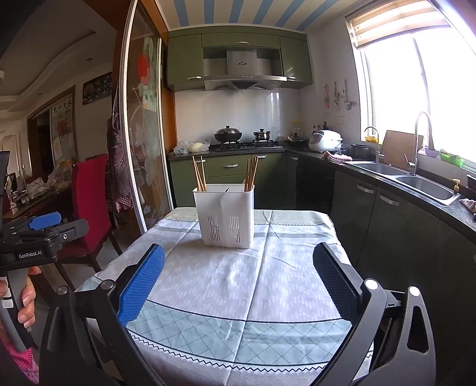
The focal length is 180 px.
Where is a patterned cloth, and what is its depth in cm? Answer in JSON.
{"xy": [230, 316], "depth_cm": 27.0}
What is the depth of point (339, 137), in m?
1.495
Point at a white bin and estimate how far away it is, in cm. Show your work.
Position in the image: (225, 212)
Opposite edges: (223, 183), (223, 246)
Apparent size = 246 - 183 = 63 px
Real size: about 16.5 cm
Depth = focal length * real size / apparent size = 180 * 16.5 / 63 = 47.1 cm
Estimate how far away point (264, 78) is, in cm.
169.5
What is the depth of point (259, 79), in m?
1.722
